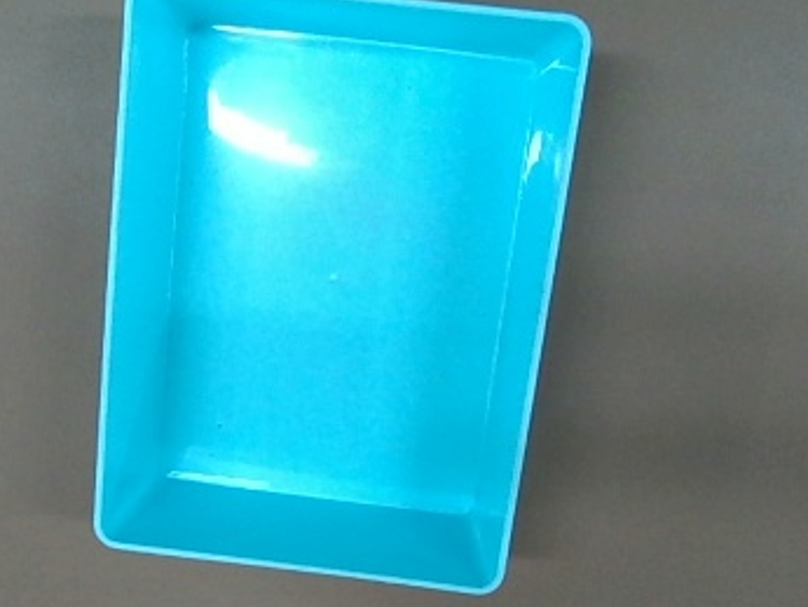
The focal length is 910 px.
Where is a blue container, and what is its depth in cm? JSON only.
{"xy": [340, 162], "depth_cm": 57.7}
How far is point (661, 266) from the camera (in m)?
0.584
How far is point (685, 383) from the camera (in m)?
0.600
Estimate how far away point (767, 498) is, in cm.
61.6
